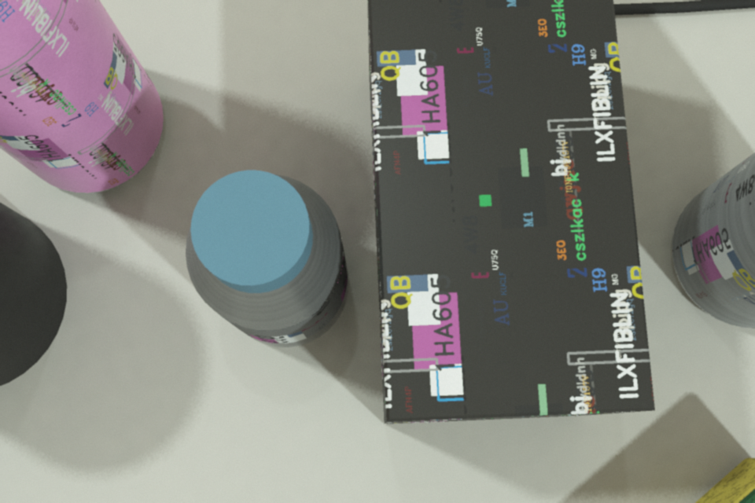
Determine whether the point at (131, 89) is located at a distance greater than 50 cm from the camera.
no
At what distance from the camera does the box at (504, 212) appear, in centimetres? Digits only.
23.7
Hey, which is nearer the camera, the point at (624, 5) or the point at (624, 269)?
point at (624, 269)
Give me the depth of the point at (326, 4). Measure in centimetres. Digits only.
33.6
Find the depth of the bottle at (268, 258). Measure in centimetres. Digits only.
22.5
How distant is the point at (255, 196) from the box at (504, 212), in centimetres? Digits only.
6.6
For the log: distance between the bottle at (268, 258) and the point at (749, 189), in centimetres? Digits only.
13.4
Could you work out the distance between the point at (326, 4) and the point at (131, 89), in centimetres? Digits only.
9.0
